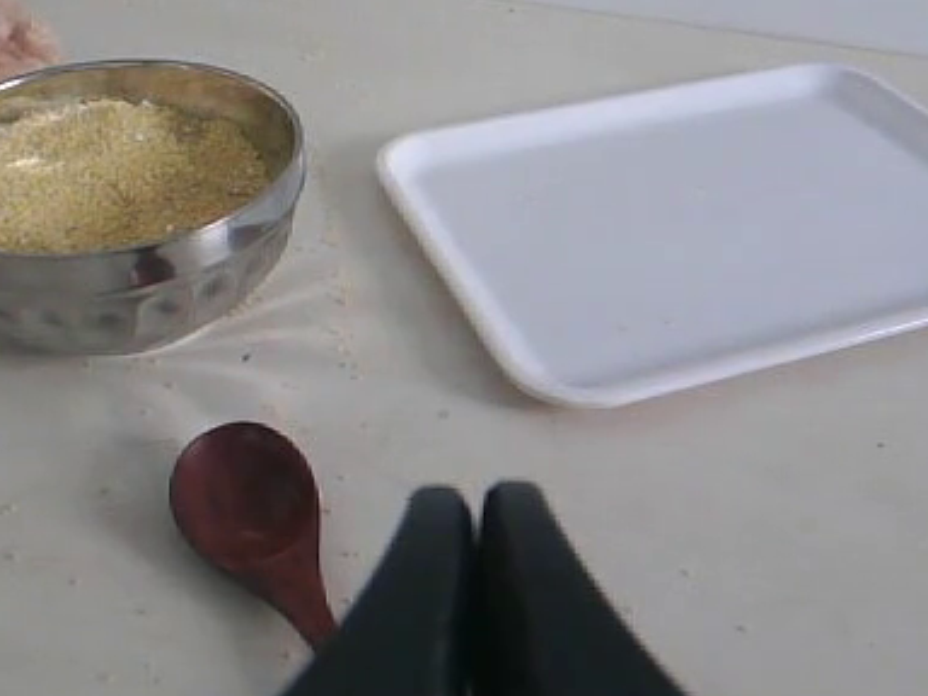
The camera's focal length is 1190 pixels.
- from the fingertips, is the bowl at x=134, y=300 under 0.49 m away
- Yes.
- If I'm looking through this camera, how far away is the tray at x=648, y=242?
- 0.485 m.
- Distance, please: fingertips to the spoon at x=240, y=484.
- 0.254 m.
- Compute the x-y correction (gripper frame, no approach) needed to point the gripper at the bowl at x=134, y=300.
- Left 0.107 m / down 0.073 m.
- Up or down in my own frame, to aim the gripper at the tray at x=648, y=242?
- Down.
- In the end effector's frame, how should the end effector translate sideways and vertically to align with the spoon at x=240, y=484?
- Left 0.071 m / down 0.120 m.
